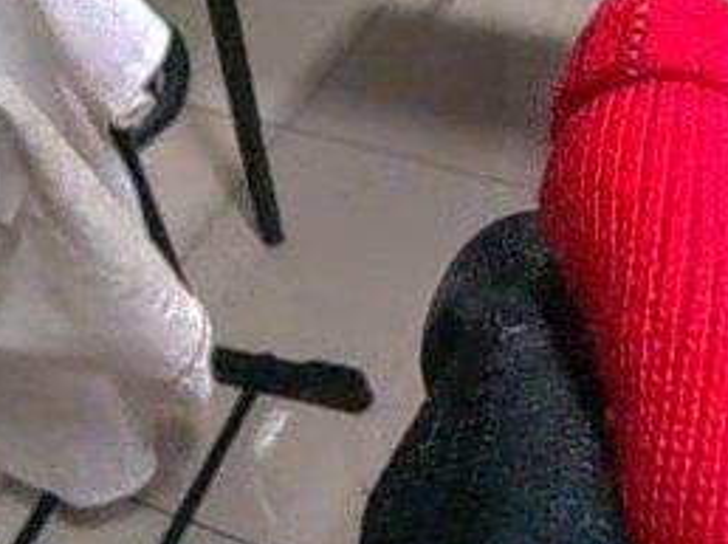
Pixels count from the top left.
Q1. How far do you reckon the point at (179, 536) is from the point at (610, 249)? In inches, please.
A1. 42.4 in

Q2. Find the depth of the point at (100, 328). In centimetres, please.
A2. 73.5 cm

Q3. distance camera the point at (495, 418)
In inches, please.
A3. 2.6 in

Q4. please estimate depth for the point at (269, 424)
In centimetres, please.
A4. 116.9 cm

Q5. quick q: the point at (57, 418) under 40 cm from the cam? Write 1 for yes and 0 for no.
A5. 0

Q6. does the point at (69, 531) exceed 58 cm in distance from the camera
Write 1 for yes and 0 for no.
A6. 1

